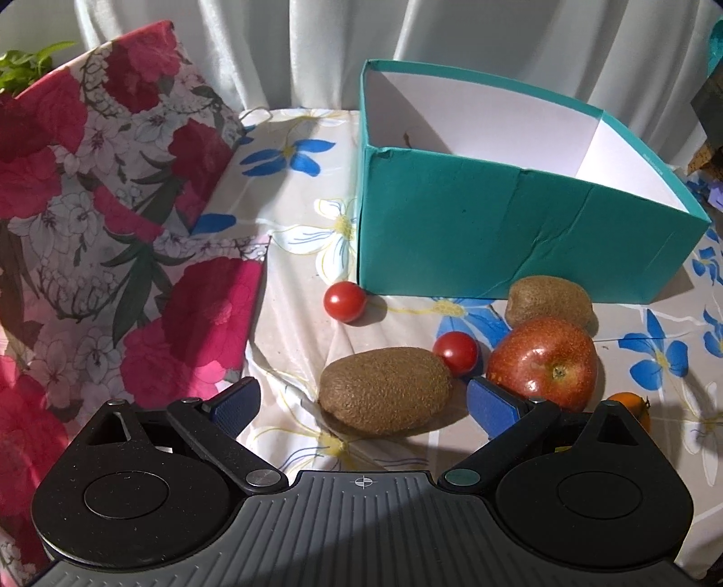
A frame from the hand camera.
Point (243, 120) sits 40.3 centimeters from the camera.
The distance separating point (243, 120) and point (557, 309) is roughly 44.0 centimeters.
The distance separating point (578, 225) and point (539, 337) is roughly 7.7 centimeters.
